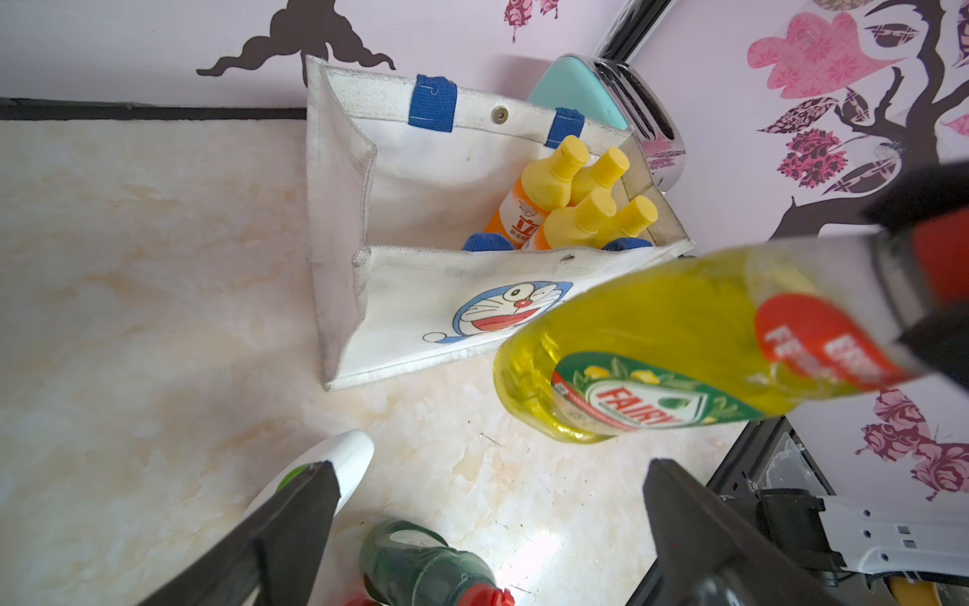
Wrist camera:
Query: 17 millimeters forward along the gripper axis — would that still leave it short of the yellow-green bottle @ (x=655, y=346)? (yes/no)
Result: yes
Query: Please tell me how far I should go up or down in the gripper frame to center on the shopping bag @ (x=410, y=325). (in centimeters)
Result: 6.1 centimeters down
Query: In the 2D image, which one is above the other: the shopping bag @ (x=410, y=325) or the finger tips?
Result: the shopping bag @ (x=410, y=325)
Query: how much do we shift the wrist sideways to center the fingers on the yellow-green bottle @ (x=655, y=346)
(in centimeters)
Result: 5.9 centimeters right
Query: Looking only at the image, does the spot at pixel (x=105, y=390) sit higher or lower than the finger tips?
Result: higher
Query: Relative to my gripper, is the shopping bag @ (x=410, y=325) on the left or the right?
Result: left
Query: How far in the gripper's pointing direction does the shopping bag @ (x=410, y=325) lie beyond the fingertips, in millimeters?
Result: 173 millimeters
